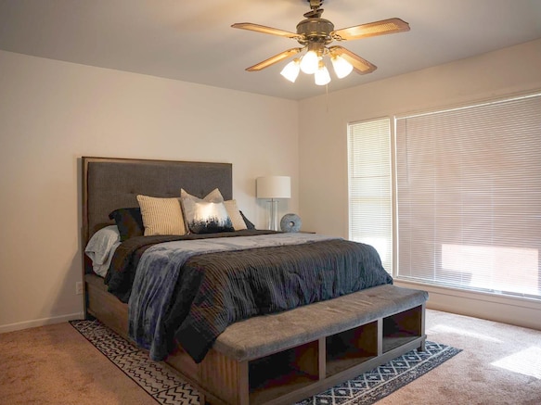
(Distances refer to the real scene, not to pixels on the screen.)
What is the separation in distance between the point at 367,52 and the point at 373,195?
1.70 m

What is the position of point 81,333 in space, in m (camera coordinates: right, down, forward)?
(-1.59, 1.10, 3.45)

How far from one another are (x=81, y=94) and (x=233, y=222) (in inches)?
74.3

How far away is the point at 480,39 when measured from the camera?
3339 millimetres

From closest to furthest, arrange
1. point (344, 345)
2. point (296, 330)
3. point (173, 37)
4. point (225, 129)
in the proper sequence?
point (296, 330) < point (344, 345) < point (173, 37) < point (225, 129)

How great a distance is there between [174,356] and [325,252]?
1178mm

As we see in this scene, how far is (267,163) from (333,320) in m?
3.25

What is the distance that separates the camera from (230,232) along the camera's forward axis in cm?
384

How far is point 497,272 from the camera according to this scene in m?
3.66

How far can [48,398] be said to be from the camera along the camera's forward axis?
91.7 inches

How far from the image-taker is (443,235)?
406 cm

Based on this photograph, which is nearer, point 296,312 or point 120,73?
point 296,312

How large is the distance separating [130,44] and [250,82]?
1.54 m

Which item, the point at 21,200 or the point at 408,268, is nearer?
the point at 21,200

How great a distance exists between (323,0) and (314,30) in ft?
0.72

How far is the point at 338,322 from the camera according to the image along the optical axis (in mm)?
2277

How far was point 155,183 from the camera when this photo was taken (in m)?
4.17

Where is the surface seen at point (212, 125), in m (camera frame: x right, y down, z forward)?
(-0.68, -0.90, 4.75)

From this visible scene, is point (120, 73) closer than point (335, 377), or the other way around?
point (335, 377)

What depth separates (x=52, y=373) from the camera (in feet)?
8.69

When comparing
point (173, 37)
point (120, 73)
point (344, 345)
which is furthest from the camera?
point (120, 73)

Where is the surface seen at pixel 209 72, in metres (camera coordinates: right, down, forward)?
(-0.63, -1.34, 4.21)

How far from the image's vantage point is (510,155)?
357 cm
